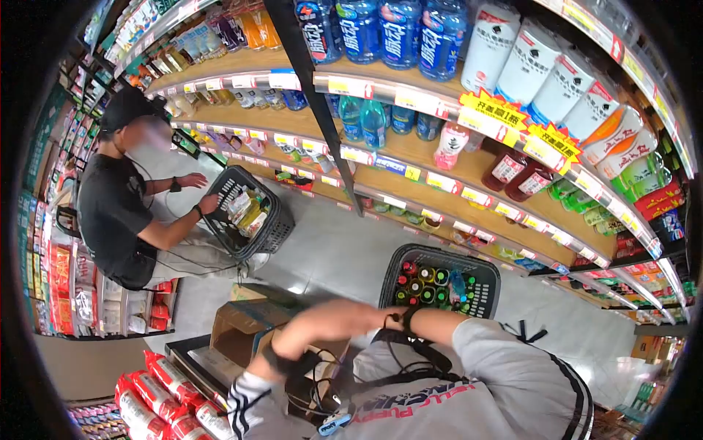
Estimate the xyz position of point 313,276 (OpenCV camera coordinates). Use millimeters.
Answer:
(-308, 299, 1413)

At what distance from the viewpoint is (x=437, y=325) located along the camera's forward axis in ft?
1.296

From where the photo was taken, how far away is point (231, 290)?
119.4 centimetres

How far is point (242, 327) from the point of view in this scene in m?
0.688

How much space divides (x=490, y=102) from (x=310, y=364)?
34.86 inches

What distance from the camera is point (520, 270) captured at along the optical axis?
1200 millimetres

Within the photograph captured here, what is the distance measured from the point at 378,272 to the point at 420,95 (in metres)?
1.141

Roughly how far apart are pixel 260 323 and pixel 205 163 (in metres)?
1.739

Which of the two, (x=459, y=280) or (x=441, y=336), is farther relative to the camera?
(x=459, y=280)

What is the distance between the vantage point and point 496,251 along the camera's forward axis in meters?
1.169

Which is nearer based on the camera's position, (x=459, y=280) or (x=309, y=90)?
(x=309, y=90)

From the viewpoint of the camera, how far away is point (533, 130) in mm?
282

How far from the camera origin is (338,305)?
1.123 ft

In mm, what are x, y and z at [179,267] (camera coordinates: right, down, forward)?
(-963, 198, 895)

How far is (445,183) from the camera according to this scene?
608 millimetres

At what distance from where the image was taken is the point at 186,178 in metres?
0.899

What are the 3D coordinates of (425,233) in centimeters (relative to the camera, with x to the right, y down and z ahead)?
(37.3, 1.5, 126.4)

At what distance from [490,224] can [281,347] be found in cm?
90.5

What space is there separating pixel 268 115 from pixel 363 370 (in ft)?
2.971

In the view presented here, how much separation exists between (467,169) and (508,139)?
0.912 feet
